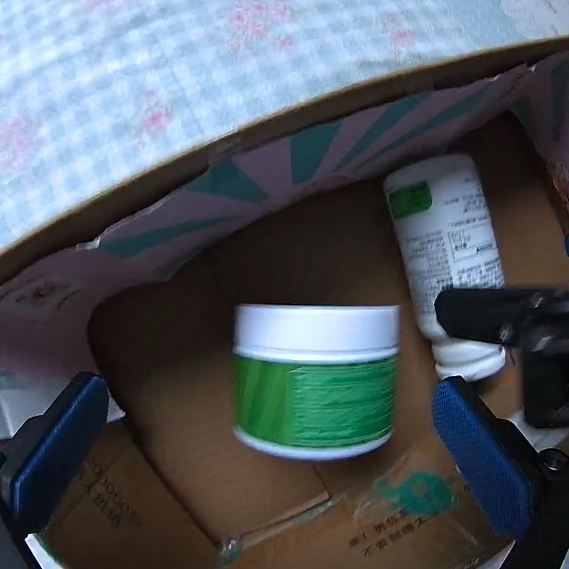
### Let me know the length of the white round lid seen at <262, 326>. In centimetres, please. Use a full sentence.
Lengthwise, the white round lid seen at <262, 326> comes in at around 6.3 cm.

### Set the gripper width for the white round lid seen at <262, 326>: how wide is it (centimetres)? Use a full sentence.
A gripper closing on the white round lid seen at <262, 326> needs an opening of about 1.5 cm.

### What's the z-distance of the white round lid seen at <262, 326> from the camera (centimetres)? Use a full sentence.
The white round lid seen at <262, 326> is at a depth of 13.7 cm.

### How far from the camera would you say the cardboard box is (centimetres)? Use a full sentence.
From the viewpoint of this photo, the cardboard box is 17.0 cm away.

